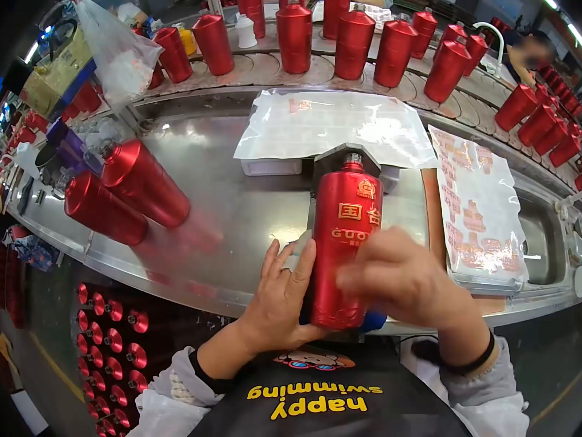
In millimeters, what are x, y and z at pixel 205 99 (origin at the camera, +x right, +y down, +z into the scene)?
(-227, -313, 497)

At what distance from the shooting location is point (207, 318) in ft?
2.142

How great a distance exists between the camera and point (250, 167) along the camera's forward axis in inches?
15.47

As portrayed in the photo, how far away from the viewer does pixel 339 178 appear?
0.263 metres

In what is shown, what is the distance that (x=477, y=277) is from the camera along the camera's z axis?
1.012 feet

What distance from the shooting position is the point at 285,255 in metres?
0.277

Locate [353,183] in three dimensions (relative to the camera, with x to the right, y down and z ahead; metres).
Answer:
(0.069, -0.040, 0.241)

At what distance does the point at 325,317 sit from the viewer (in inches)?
9.20

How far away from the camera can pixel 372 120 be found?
0.380 meters

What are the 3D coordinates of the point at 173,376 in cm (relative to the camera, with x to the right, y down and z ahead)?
(-16.9, 21.4, 22.1)

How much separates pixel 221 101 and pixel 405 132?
17.34 inches

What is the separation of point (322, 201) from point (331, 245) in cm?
5.7

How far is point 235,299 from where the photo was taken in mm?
330

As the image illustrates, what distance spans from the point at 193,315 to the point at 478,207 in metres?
0.848

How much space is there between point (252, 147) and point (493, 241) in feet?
1.746

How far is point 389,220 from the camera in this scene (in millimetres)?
373
